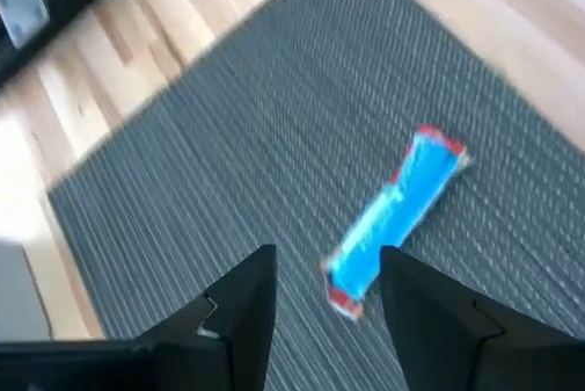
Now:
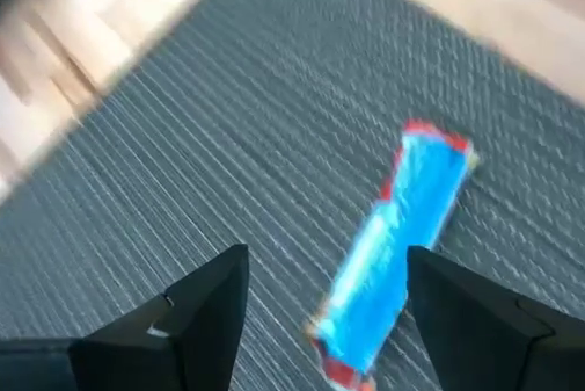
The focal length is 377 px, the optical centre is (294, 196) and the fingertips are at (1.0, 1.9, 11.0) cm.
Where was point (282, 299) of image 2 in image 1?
[306, 243]
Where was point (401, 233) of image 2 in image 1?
[399, 208]
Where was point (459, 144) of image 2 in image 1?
[456, 148]
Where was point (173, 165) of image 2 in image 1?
[237, 133]
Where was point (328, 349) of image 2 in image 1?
[334, 280]
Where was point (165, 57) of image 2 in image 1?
[240, 44]
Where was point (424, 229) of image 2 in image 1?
[416, 208]
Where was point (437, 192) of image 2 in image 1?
[430, 181]
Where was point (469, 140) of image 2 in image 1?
[465, 146]
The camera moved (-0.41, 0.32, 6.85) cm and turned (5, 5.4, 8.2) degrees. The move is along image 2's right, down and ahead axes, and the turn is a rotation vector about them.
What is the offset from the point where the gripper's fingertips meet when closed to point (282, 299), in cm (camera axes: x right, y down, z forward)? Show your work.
In image 1: (306, 243)
Lens distortion: small
With the camera's turn undone = (306, 243) rotated by (-5, -5.4, -8.2) degrees = (280, 277)
Disparity in y = 277 - 299 = -22 px
Pixels from centre = 277 - 196 = 81 px
Depth = (focal length * move down - pixels from centre * move ahead) / disparity = (377 * 0.32 - 81 * 6.85) / (-22) = (120.64 - 554.85) / (-22) = -434.21 / (-22) = 19.7 cm
Right of the camera = (x - centre x) * depth / focal length = (282 - 294) * 19.7 / 377 = -0.6 cm
Down from the camera = (y - centre y) * depth / focal length = (299 - 196) * 19.7 / 377 = 5.4 cm
From the fingertips = (right, down, depth) - fingertips = (-0.6, 5.4, 19.7) - (1.0, 1.9, 11.0) = (-1.6, 3.5, 8.7) cm
If I closed now, would that point be between the fingertips? no
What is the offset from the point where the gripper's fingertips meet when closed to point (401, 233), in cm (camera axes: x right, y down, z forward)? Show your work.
In image 1: (399, 208)
Lens distortion: small
With the camera's turn undone = (399, 208) rotated by (-5, -5.4, -8.2) degrees = (365, 228)
Disparity in x = 365 - 401 = -36 px
Pixels from centre = 365 - 294 = 71 px
Depth = (focal length * move right - pixels from centre * move ahead) / disparity = (377 * (-0.41) - 71 * 6.85) / (-36) = (-154.57 - 486.35) / (-36) = -640.92 / (-36) = 17.8 cm
Right of the camera = (x - centre x) * depth / focal length = (401 - 294) * 17.8 / 377 = 5.1 cm
Down from the camera = (y - centre y) * depth / focal length = (233 - 196) * 17.8 / 377 = 1.7 cm
From the fingertips = (right, down, depth) - fingertips = (5.1, 1.7, 17.8) - (1.0, 1.9, 11.0) = (4.1, -0.2, 6.8) cm
If I closed now, would that point be between the fingertips? no
